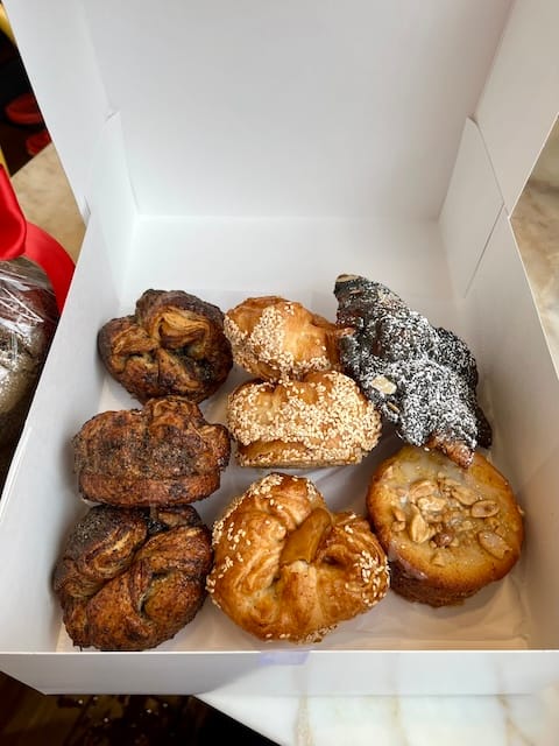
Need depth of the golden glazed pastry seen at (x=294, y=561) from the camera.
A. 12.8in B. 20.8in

B

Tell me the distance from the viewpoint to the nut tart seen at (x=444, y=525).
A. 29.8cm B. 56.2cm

B

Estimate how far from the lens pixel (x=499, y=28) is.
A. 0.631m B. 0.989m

A

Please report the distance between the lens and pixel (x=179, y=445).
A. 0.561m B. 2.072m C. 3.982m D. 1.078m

A

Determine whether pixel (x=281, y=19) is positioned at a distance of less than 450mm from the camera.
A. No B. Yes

A

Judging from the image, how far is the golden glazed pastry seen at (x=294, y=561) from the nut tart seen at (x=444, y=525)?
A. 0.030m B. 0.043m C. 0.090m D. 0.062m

C

